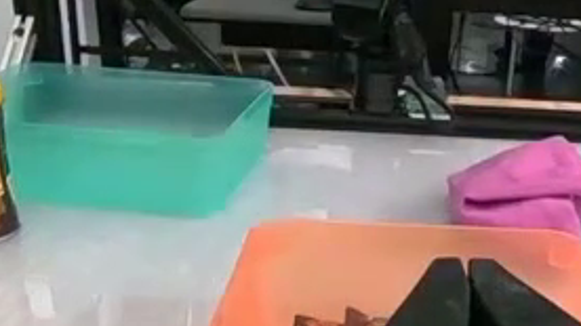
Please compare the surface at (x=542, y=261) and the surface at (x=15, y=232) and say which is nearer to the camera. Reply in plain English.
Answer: The surface at (x=542, y=261) sits closer.
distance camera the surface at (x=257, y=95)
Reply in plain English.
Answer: Roughly 66.8 centimeters from the viewpoint.
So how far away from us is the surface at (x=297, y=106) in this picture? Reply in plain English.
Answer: The surface at (x=297, y=106) sits about 80.1 centimeters away.
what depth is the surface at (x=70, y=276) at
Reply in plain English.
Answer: The camera is 46.9 centimeters from the surface at (x=70, y=276).
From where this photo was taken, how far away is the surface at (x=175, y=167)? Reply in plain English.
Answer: Depth: 52.7 centimeters.
